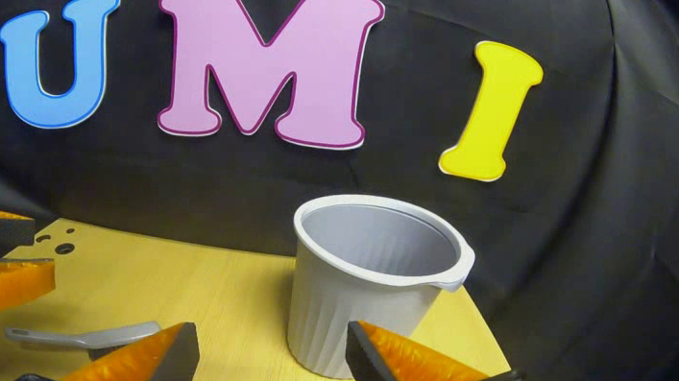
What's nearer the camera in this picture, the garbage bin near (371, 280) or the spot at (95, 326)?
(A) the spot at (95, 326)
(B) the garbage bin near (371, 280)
(B)

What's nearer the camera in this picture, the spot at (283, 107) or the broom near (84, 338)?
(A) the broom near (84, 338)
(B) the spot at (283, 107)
(A)

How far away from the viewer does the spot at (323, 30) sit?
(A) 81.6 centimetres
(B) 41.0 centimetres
(B)

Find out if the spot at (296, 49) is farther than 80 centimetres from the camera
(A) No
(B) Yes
(A)

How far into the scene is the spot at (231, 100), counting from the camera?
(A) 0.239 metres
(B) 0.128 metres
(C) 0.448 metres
(C)

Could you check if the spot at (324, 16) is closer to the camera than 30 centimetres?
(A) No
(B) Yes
(A)

